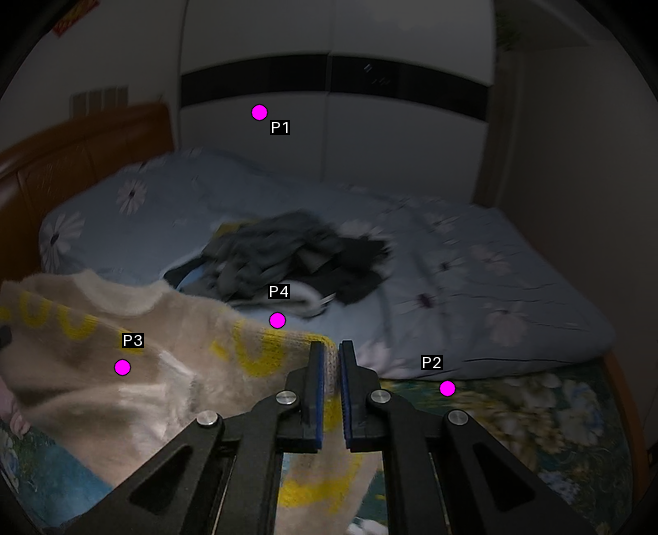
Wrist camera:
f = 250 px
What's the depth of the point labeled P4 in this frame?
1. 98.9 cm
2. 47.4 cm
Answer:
2
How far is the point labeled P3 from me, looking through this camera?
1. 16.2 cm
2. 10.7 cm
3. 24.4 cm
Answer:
1
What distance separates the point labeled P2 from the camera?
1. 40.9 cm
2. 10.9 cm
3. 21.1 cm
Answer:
1
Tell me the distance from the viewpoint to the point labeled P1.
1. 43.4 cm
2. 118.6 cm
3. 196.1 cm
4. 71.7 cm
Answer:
2
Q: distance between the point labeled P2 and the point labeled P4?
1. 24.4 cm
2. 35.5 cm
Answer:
2
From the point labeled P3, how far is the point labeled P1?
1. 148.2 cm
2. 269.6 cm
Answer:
1
